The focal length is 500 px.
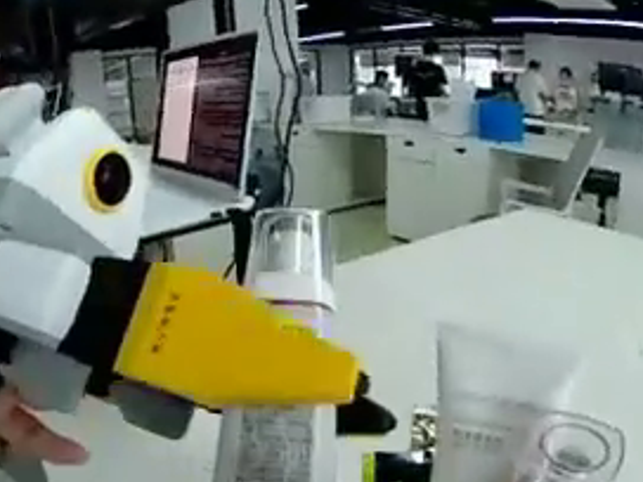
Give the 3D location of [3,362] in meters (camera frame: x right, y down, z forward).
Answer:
(-0.109, 0.040, 0.143)

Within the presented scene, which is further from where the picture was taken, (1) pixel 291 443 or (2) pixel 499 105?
(2) pixel 499 105

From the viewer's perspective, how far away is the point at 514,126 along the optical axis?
2839 millimetres

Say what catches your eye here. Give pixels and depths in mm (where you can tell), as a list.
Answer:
- clear bottle (270, 478)
- white tube (485, 419): 181 mm

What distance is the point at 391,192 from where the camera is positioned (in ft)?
10.668

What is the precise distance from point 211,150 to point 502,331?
478mm

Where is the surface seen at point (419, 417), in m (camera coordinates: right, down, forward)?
(0.091, 0.156, 0.424)

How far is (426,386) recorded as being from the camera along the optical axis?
474 mm

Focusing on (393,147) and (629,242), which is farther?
(393,147)

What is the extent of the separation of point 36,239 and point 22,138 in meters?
0.048

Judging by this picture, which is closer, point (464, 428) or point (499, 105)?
point (464, 428)

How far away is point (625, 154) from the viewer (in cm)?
273.8

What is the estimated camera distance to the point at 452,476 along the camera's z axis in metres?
0.193

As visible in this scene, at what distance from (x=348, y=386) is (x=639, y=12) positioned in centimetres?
625.8

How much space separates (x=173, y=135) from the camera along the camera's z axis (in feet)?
2.718

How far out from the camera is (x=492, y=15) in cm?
546.8

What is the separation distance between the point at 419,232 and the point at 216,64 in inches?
99.95

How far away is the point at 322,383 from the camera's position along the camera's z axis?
10.2 centimetres
